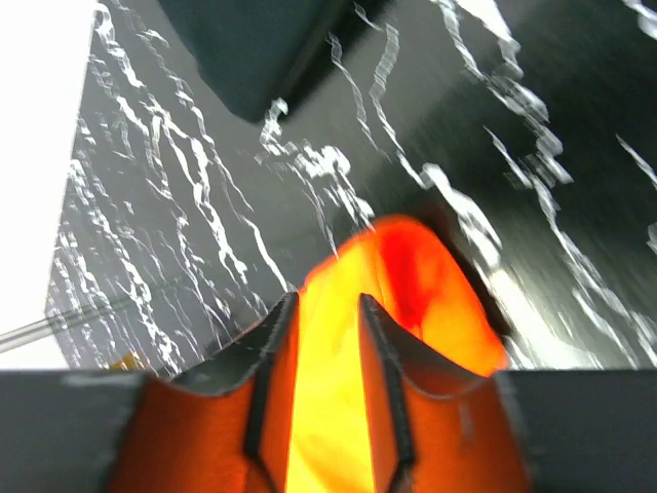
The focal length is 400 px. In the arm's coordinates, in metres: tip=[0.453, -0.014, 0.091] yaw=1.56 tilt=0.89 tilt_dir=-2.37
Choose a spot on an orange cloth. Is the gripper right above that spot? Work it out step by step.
Orange cloth: pixel (397, 262)
Where the gripper would land: (415, 261)
Gap right in the image: about -0.007 m
Gap up in the image: about 0.000 m
Image right, in the arm's axes = (cos(yaw), sin(yaw)) = (cos(1.56), sin(1.56)) = (0.011, 1.000)
Image up, in the arm's axes = (-sin(yaw), cos(yaw)) = (-1.000, 0.011)
Move = gap right * image right + gap up * image up = -0.007 * (0.011, 1.000) + 0.000 * (-1.000, 0.011) = (0.000, -0.007) m
Target = tip + move = (0.453, -0.014) + (0.000, -0.007) = (0.453, -0.021) m
Distance to move = sqrt(0.000^2 + (-0.007)^2) = 0.007 m
Lined up (within 0.02 m)? 0.007 < 0.02, so yes
